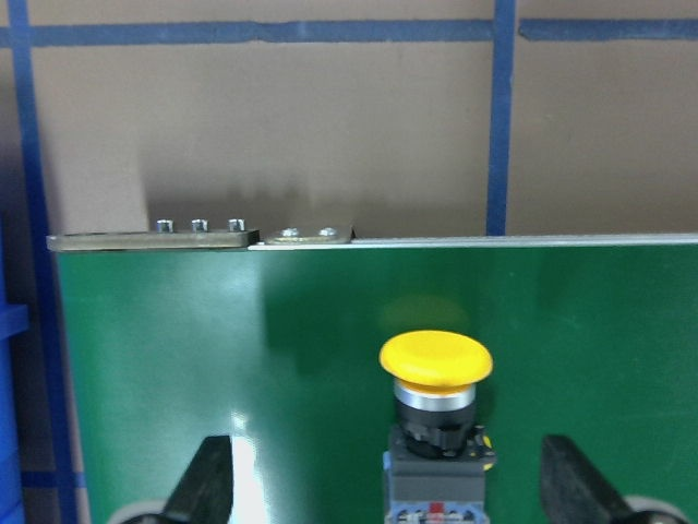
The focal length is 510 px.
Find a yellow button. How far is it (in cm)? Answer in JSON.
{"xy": [444, 360], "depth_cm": 18.7}
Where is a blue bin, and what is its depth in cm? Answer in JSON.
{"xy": [13, 316], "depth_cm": 26.0}
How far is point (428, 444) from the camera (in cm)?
18.8
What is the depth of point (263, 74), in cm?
25.3
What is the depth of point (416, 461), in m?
0.184
